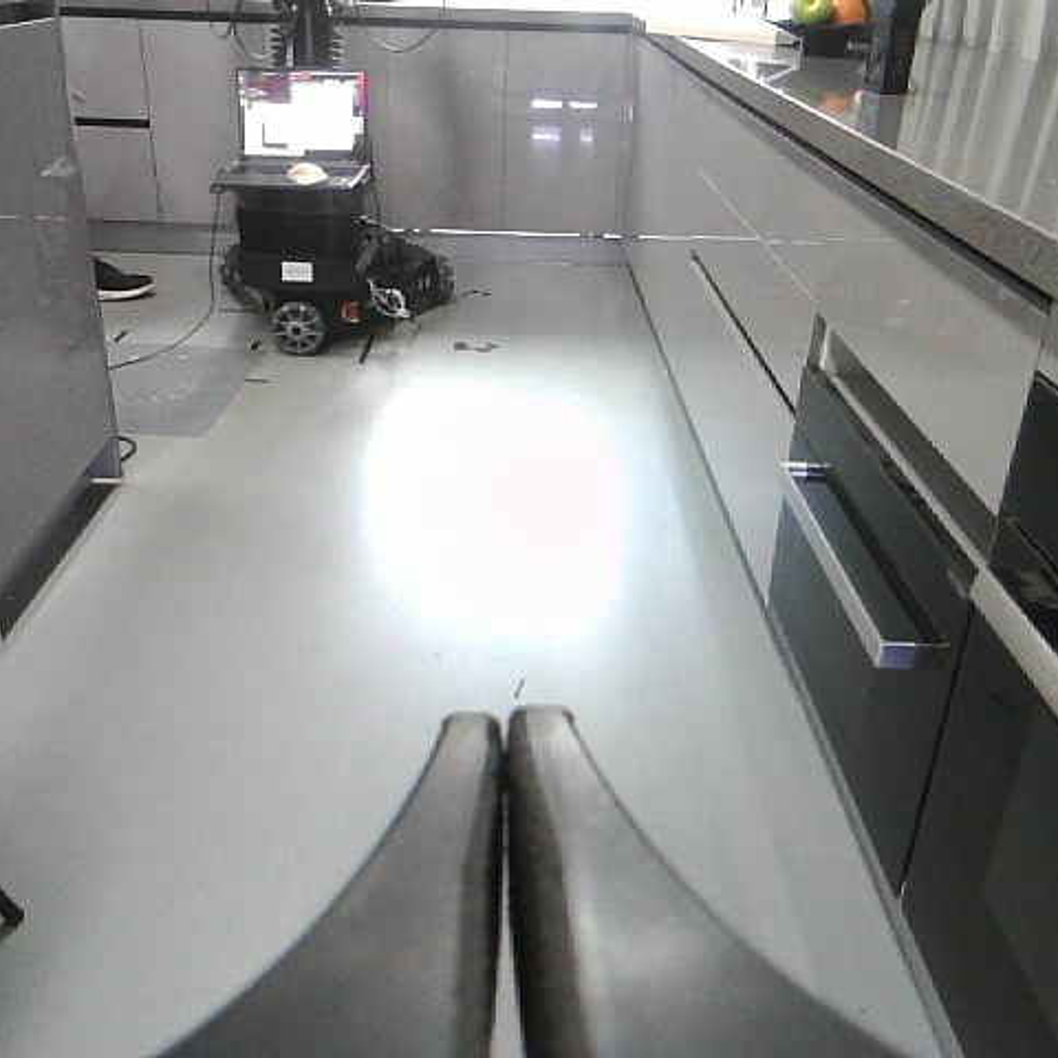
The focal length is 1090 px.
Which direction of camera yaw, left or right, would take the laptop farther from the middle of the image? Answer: right
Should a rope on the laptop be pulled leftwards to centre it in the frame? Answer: no
